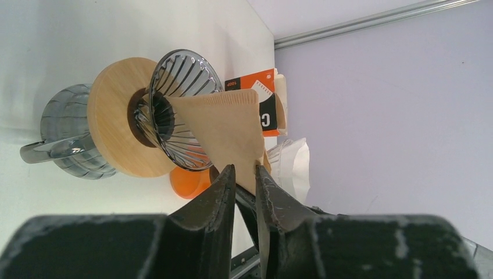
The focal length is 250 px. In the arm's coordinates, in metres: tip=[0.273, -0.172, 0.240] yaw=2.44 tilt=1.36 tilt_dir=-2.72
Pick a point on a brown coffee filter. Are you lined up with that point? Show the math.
Brown coffee filter: pixel (220, 114)
Spot straight below the gripper: (40, 179)
Gap right in the image ≈ -0.005 m (as if seen from straight overhead; perspective puts the point's pixel right of the landing spot)
Gap up in the image ≈ 0.035 m
Image right, in the arm's axes = (cos(yaw), sin(yaw)) = (cos(2.44), sin(2.44)) = (-0.764, 0.645)
Image up, in the arm's axes = (-sin(yaw), cos(yaw)) = (-0.645, -0.764)
Move = gap right · image right + gap up · image up = -0.005 · (-0.764, 0.645) + 0.035 · (-0.645, -0.764) = (-0.019, -0.030) m
New position = tip + move = (0.273, -0.172) + (-0.019, -0.030) = (0.254, -0.202) m
Length of the move = √((-0.019)² + (-0.030)²) = 0.036 m
Lined up (within 0.02 m)? 0.036 ≥ 0.02, so no
